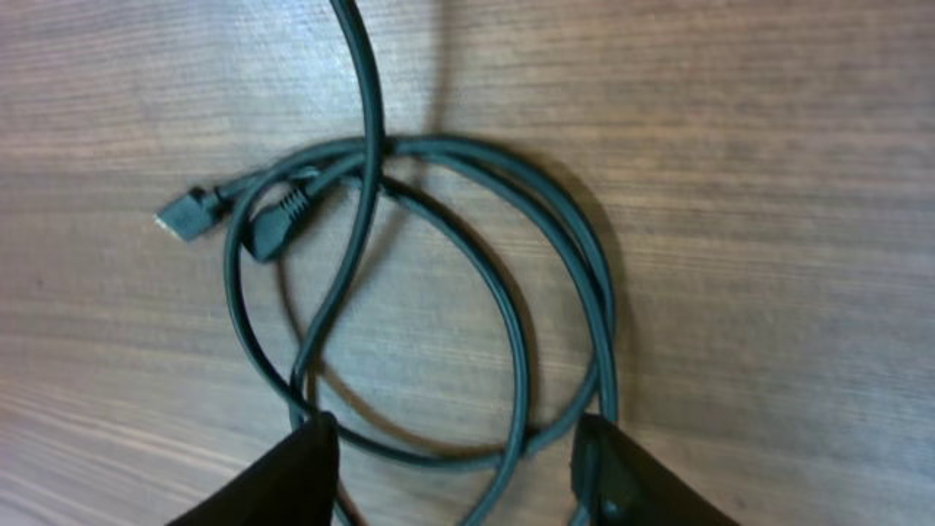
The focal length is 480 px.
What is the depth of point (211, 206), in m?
0.172
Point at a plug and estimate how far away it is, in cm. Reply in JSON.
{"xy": [190, 216], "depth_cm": 17.6}
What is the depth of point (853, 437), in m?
0.134
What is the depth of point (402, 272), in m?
0.163
